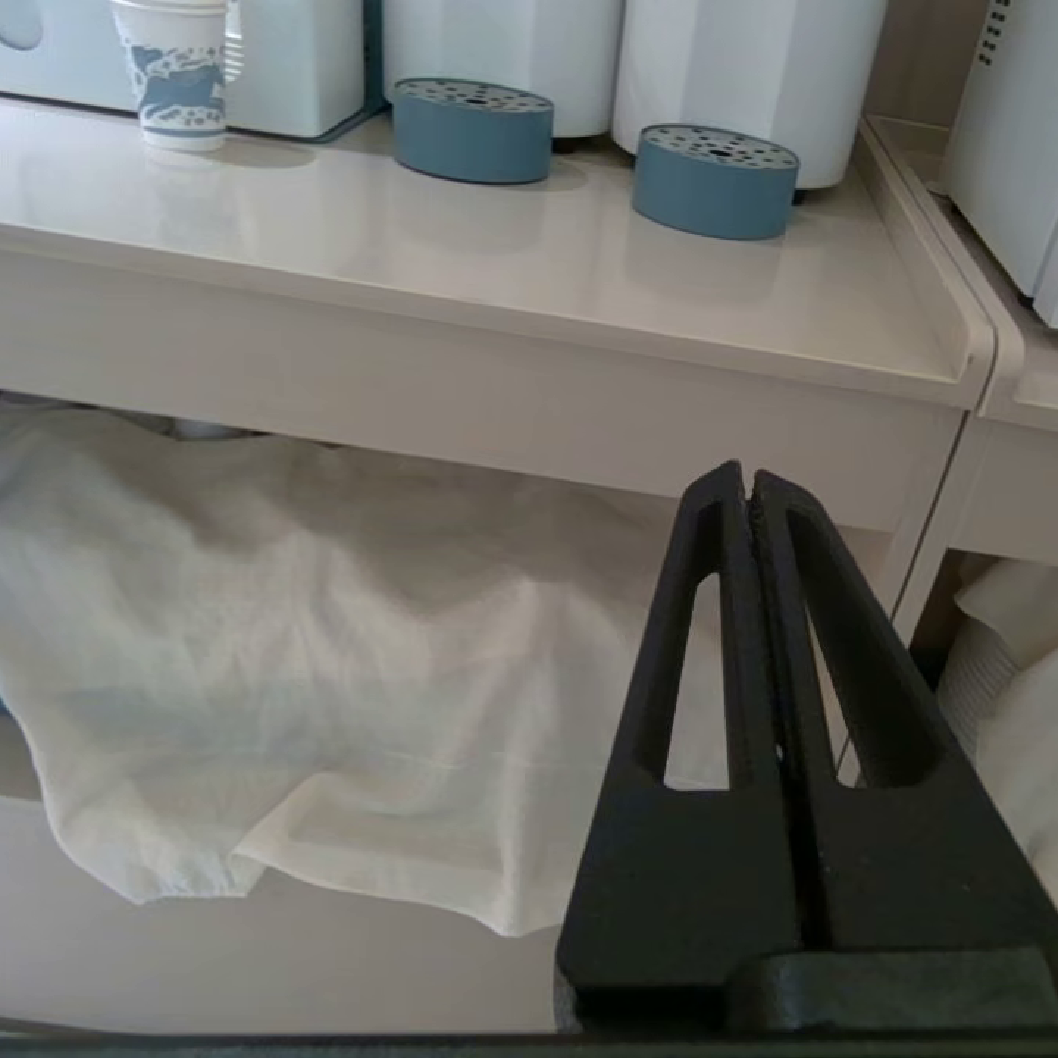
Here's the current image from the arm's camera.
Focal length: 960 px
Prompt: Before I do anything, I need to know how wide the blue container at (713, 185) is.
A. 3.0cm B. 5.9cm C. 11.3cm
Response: C. 11.3cm

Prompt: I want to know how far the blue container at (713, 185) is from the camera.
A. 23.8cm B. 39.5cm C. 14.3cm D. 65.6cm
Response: D. 65.6cm

